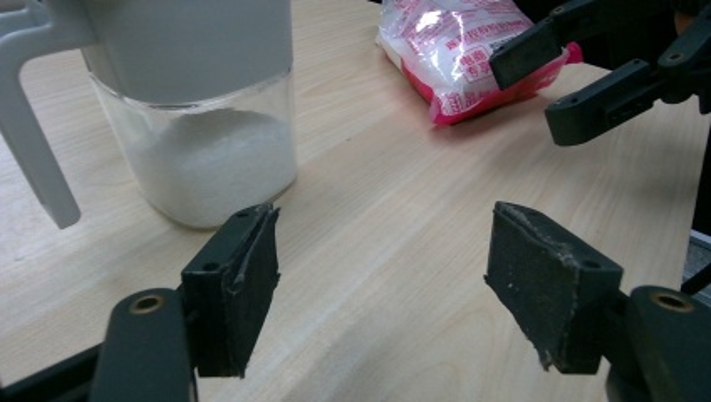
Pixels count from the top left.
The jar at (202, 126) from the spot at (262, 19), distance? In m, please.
0.046

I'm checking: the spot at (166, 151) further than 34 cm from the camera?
no

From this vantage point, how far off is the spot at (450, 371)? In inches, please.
5.2

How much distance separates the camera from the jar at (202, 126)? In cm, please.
14.0

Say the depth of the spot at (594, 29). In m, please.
0.200

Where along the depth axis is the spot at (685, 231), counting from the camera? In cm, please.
19.8

